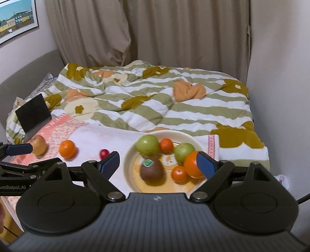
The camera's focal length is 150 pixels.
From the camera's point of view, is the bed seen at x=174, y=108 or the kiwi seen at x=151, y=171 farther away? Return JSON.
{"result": "bed"}
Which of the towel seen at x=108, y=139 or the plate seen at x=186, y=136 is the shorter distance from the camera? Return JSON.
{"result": "plate"}
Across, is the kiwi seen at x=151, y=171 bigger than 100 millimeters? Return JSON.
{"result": false}
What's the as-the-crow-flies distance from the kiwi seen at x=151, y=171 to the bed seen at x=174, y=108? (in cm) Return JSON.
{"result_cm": 58.2}
